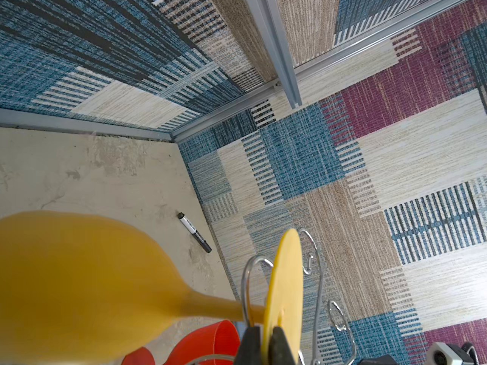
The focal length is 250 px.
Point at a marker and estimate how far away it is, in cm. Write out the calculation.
Location: (181, 215)
Edges: (178, 213), (210, 251)
Size in pixels = √((210 − 178)² + (251 − 213)²) = 50 px
Physical size ≈ 13.9 cm
Distance from the camera = focal length × physical size / size in pixels = 250 × 13.9 / 50 = 69.5 cm
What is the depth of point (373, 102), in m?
0.69
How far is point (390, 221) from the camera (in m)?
0.71
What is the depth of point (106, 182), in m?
0.47
